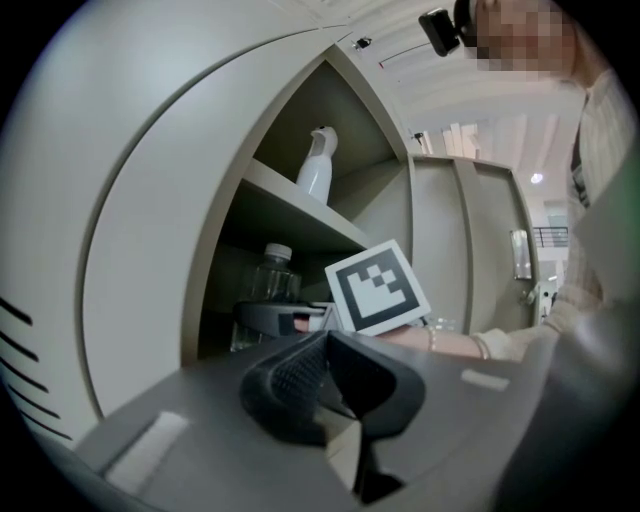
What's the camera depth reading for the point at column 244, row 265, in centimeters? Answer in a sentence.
The distance between the lens and the point at column 244, row 265 is 41.7 cm.

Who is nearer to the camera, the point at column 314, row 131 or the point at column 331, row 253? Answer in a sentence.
Looking at the point at column 314, row 131 and the point at column 331, row 253, what sits nearer the lens is the point at column 314, row 131.

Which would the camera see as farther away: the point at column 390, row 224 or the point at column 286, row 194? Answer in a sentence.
Between the point at column 286, row 194 and the point at column 390, row 224, the one that lies farther from the camera is the point at column 390, row 224.

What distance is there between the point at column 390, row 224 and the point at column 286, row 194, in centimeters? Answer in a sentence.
Between the point at column 390, row 224 and the point at column 286, row 194, the distance is 22.3 cm.

